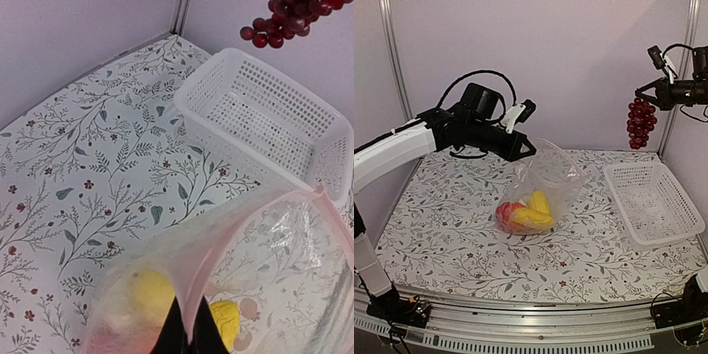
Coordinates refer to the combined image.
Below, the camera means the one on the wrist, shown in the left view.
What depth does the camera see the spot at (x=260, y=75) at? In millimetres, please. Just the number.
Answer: 518
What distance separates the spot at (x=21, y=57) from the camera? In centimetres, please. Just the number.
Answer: 38
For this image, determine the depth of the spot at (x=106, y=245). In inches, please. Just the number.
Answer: 14
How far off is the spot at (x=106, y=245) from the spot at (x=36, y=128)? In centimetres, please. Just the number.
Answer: 27
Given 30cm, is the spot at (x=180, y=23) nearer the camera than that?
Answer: No.
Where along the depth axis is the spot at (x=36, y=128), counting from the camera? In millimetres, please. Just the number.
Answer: 442
